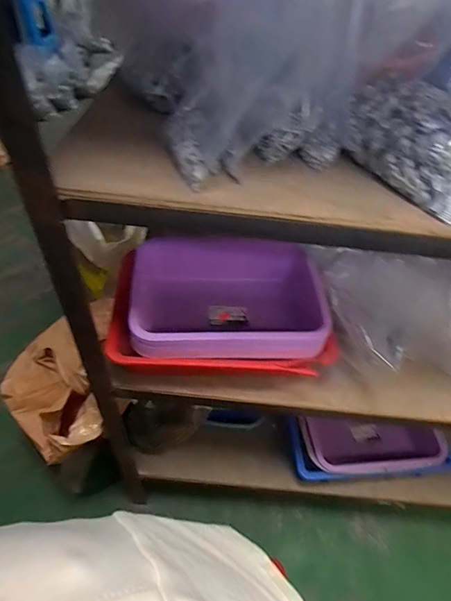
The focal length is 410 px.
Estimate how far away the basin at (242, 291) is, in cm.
68.4
